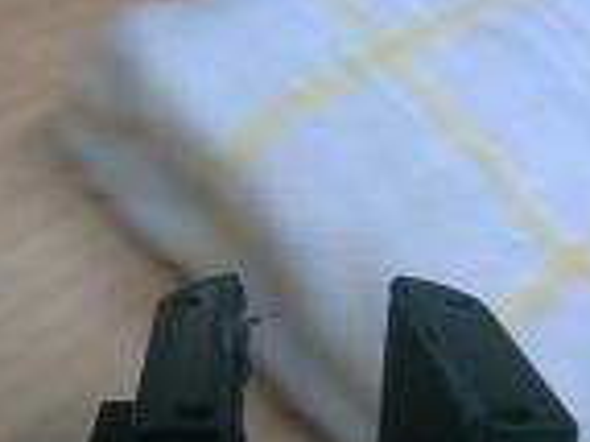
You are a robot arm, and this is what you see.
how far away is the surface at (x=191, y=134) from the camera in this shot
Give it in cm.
I'd say 14.3 centimeters.
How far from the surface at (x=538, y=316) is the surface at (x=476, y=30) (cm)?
Straight line: 5.9 centimeters.
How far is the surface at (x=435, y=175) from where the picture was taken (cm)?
Looks like 14.7 centimeters.
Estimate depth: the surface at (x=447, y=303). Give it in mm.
About 94 millimeters.
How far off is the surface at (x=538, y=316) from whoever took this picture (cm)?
Somewhere near 13.4 centimeters.
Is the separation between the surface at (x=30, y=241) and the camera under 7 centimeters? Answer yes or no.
no
